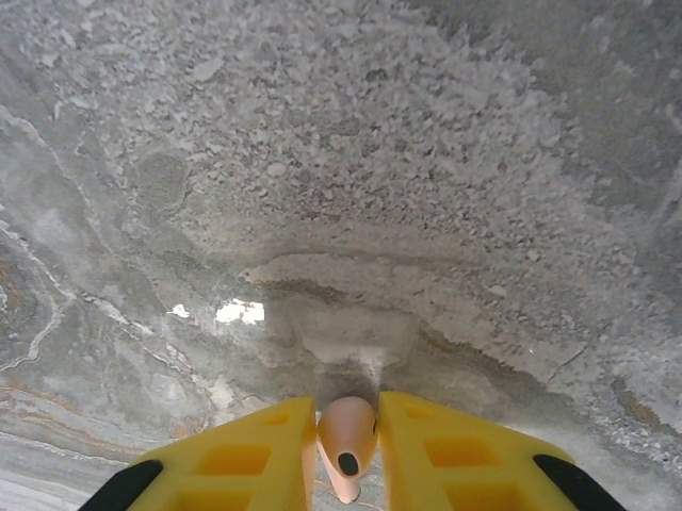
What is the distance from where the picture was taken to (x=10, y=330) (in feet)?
0.332

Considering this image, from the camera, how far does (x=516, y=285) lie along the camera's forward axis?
80 millimetres

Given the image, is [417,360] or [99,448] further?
[99,448]

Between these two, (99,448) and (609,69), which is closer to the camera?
(609,69)

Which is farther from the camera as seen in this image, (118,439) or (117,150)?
(118,439)

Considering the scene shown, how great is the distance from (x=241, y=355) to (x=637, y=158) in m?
0.086

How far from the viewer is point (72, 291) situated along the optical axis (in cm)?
9.4

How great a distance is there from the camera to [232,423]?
77mm

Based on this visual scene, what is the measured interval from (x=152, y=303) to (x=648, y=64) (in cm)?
10.2

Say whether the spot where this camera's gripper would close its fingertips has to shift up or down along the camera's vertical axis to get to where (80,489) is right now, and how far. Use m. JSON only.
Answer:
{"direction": "down", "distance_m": 0.034}

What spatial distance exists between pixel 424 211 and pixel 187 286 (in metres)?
0.053

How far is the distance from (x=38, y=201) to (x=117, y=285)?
0.023 metres

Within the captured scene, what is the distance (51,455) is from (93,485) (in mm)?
15

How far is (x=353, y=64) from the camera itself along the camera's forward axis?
69 mm

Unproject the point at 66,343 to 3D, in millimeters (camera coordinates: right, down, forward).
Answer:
(-67, 21, 101)

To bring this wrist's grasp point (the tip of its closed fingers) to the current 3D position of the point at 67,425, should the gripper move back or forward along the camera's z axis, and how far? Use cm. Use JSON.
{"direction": "forward", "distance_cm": 1.9}

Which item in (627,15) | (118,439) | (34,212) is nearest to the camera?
(627,15)

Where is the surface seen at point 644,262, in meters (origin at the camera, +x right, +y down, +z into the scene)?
(0.055, 0.001, 0.075)

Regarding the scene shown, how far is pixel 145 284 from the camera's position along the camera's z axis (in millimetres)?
91

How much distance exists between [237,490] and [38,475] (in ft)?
0.341

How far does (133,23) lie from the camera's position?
70 millimetres

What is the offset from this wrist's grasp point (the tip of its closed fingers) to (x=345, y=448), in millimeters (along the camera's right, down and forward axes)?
(0, 5, -7)

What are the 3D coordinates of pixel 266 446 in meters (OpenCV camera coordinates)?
(-0.013, 0.032, 0.070)

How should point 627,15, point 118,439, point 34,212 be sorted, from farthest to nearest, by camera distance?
point 118,439 > point 34,212 > point 627,15

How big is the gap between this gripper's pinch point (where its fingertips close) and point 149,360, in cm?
4.9

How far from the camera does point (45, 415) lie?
0.366 feet

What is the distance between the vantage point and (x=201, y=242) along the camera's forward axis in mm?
85
